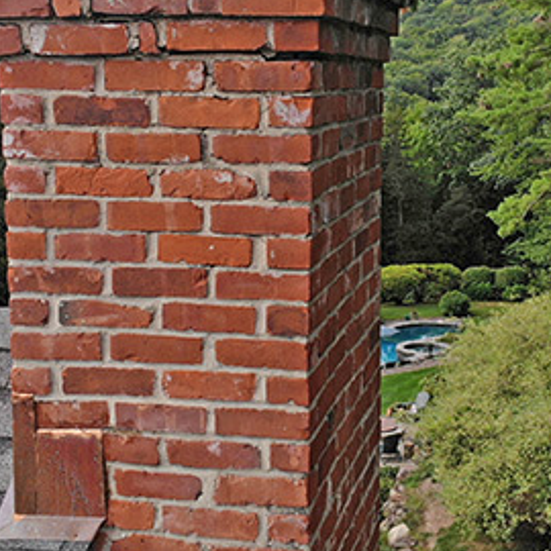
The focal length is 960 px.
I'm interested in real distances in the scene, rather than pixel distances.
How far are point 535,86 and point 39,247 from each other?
66.2 feet

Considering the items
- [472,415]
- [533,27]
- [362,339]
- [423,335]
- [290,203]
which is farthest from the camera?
[423,335]

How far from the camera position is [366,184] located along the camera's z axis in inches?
106

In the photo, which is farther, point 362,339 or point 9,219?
point 362,339

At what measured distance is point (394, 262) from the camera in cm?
3960

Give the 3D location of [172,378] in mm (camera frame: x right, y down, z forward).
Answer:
(-225, 223, 2100)

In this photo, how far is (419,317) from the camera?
32824mm

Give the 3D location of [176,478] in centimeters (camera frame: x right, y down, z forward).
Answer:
(-22, 44, 213)

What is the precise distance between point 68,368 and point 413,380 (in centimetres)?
2227

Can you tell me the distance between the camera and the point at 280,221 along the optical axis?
6.60 ft

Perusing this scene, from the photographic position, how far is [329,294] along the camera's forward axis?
7.39 ft

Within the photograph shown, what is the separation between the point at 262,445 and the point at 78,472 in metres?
0.43

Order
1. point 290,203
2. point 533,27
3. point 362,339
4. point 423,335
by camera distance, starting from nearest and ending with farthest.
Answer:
point 290,203 < point 362,339 < point 533,27 < point 423,335

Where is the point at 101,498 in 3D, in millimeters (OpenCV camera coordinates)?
(-394, 501, 2174)

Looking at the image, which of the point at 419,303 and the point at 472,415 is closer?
the point at 472,415

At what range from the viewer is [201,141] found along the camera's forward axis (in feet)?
6.60

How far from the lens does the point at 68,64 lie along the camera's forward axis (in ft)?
6.67

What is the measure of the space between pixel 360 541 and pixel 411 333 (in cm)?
2814

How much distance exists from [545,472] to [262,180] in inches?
483

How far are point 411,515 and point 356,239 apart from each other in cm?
1438

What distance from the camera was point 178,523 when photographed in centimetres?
214

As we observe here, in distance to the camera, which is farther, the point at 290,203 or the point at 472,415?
the point at 472,415

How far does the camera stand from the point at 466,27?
1978 inches
